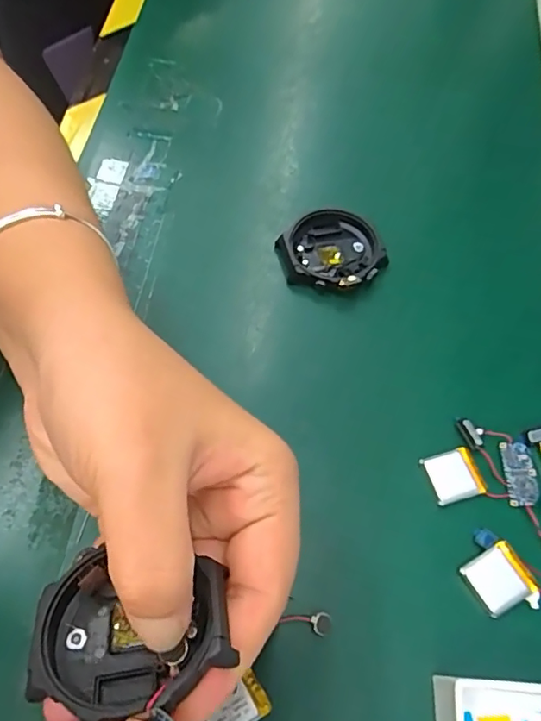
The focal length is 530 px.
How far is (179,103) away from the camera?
13.51 inches

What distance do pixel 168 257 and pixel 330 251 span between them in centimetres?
8.7

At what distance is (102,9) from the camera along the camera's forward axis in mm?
556

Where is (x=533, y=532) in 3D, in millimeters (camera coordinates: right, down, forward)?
(108, 73, 230)

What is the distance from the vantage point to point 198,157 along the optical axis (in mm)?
326

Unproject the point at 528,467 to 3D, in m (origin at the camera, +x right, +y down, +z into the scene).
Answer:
(0.112, 0.048, 0.243)

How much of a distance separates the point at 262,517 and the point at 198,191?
0.218m

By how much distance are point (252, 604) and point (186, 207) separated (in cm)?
22.8

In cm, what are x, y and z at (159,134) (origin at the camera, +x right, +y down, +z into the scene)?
(-6.9, -13.6, 32.8)

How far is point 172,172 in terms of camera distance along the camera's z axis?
315mm

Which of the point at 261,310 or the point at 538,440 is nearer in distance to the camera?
the point at 538,440

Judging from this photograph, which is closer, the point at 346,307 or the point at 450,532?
the point at 450,532

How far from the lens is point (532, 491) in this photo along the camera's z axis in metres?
0.239

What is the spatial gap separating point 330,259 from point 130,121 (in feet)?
0.516

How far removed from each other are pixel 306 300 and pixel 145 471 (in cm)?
17.5

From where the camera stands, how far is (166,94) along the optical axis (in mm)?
345

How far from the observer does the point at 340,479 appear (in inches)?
9.64

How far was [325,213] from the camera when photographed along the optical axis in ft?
0.979

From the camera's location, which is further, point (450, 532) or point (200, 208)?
point (200, 208)

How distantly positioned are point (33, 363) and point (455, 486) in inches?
7.04

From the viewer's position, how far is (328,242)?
29.8cm
